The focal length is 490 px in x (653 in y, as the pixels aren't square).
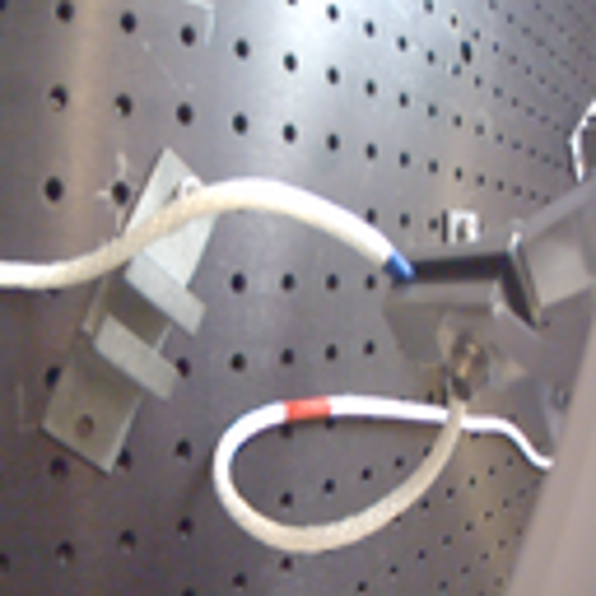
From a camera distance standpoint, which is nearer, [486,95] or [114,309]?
[114,309]

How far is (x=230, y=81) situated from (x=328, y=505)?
15.3 centimetres

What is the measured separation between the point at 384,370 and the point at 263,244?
87 mm

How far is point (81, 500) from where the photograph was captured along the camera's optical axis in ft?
0.529

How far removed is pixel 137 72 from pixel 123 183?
0.106ft

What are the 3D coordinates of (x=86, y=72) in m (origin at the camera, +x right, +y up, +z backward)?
(-0.078, 0.062, -0.157)

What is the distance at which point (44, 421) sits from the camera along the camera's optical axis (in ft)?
0.491

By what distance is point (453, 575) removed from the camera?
299 mm

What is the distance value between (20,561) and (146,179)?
0.115 metres

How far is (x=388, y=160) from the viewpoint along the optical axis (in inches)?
9.71

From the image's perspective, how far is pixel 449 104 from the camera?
276mm

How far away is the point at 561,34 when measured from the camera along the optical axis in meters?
0.377

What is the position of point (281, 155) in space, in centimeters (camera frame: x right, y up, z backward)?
(-0.9, 4.7, -20.8)

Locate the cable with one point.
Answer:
(286, 197)

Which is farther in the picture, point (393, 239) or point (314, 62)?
point (393, 239)

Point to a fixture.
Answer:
(142,304)

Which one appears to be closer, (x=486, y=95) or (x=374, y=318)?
(x=374, y=318)

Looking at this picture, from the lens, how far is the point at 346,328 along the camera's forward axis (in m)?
0.233

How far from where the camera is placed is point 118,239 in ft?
0.442
